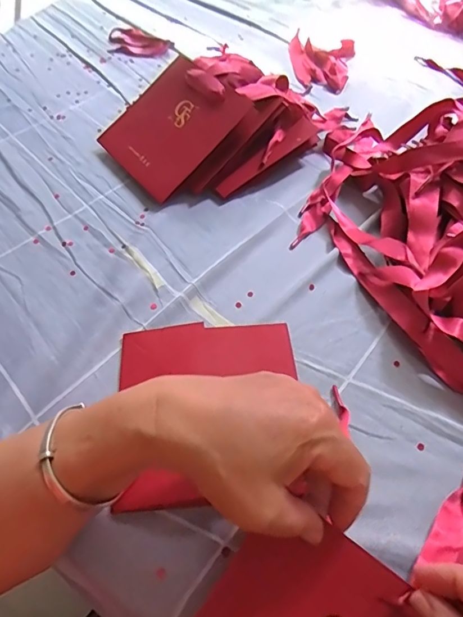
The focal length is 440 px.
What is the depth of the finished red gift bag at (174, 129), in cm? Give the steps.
Endpoints: (232, 89), (139, 184)
Physical size ≈ 14.6 cm
Size in the image = √((232 - 139)² + (184 - 89)²) = 133 px
Distance from the camera = focal length × physical size / size in the image = 440 × 14.6 / 133 = 48.3 cm
